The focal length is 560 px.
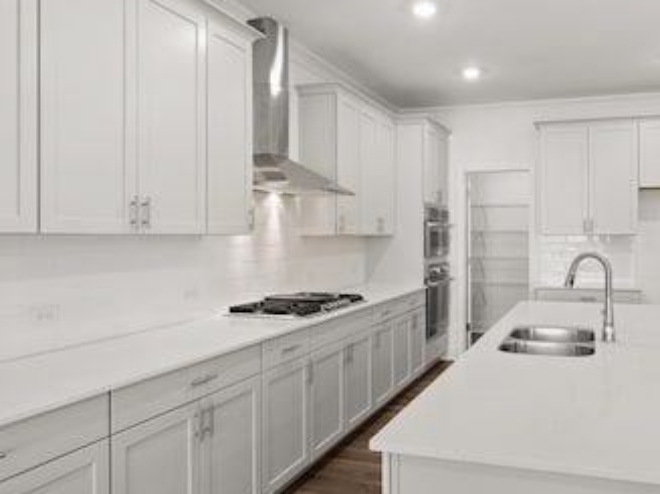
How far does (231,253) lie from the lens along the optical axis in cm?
351

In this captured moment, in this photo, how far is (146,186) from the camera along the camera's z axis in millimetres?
2487

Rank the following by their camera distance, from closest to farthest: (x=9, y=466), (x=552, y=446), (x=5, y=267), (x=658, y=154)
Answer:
(x=552, y=446) < (x=9, y=466) < (x=5, y=267) < (x=658, y=154)

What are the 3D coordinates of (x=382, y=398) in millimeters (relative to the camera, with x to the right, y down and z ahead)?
(417, 1118, 4130)

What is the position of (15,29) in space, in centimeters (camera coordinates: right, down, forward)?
(-94, -68, 197)

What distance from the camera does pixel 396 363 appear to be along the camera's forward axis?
172 inches

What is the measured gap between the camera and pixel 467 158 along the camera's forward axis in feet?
18.7

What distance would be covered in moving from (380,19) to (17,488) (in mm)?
3019

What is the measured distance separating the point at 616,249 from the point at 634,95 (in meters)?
1.49

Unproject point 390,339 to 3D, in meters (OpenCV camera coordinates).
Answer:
(0.49, 0.71, 4.25)

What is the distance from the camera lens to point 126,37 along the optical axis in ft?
7.77

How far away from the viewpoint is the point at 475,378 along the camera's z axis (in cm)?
173

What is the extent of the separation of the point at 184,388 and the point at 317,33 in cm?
261

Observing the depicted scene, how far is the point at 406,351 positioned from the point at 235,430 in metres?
2.33

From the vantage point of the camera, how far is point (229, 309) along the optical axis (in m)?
3.42

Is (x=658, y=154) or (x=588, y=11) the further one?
(x=658, y=154)

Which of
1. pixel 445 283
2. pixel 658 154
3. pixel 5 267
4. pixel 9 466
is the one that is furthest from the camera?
pixel 445 283

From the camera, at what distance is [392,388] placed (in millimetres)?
4318

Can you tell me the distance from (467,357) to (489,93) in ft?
12.7

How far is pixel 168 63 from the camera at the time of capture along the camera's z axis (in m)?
2.58

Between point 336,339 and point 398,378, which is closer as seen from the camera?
point 336,339

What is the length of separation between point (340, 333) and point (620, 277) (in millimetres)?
3142

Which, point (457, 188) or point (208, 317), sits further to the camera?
point (457, 188)
